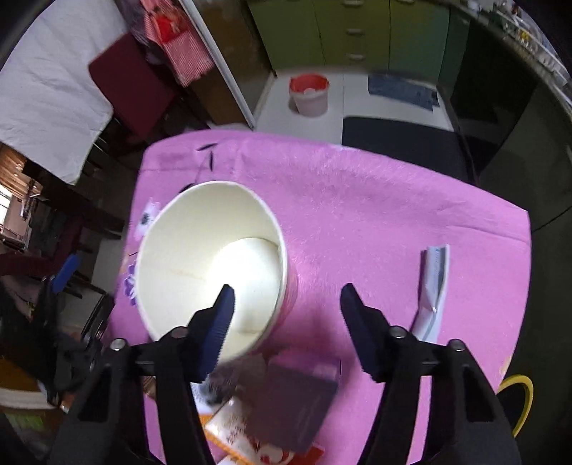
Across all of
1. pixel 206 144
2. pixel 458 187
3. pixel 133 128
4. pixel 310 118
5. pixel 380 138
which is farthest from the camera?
pixel 310 118

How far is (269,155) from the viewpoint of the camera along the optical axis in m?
0.279

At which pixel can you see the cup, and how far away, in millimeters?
(200, 250), 228 millimeters

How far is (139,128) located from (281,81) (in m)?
1.115

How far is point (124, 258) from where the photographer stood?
0.321 meters

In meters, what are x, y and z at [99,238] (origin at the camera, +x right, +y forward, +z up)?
(-1.641, 1.453, -0.023)

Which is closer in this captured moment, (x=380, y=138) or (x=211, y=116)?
(x=380, y=138)

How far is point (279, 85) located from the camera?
4.608 ft

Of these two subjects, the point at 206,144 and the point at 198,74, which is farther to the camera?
the point at 198,74

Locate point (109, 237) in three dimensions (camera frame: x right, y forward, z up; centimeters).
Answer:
(-145.7, 141.4, -1.2)

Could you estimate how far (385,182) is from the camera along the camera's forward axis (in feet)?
0.758

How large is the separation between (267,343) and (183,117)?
183.3 centimetres

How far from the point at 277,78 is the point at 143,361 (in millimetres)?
1898

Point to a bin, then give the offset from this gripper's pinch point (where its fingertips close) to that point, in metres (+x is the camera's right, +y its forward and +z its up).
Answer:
(309, 93), offset (0.148, 0.967, 0.871)

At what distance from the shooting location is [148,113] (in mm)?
896

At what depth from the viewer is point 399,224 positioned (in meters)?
0.223

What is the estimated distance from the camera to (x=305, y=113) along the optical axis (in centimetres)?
121.4

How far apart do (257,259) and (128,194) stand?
1801 millimetres

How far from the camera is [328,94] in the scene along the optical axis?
1.254 metres
